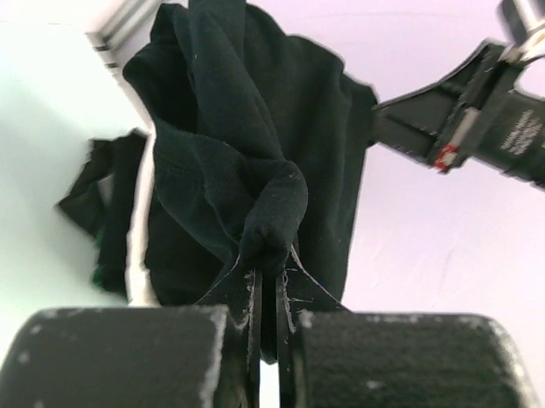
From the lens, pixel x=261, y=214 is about 12 cm away.
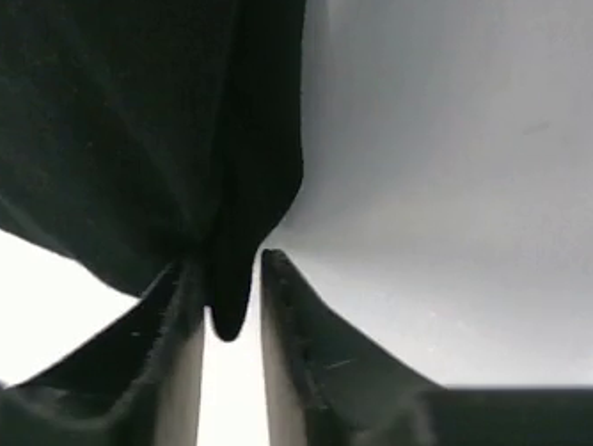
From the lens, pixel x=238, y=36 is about 12 cm away.
